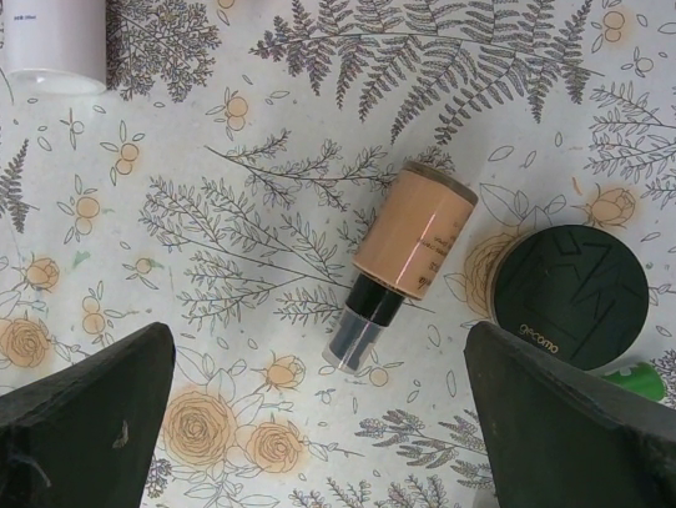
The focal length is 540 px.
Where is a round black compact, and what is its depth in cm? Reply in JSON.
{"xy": [568, 286], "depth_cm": 22.4}
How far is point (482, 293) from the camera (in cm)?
25.5
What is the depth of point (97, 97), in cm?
27.7
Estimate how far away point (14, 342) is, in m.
0.291
